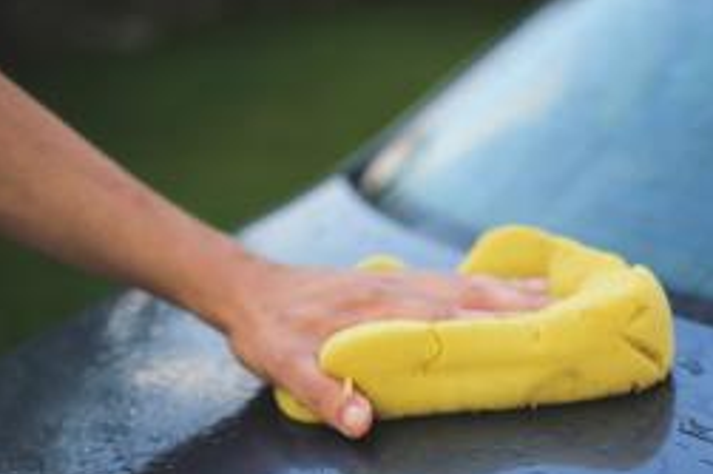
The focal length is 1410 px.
Question: Where along the depth axis is the yellow sponge at (512, 347), counting from the camera?
Answer: 69.4 centimetres.

Question: The yellow sponge at (512, 347) — how long is it?
Answer: About 20.0 centimetres.

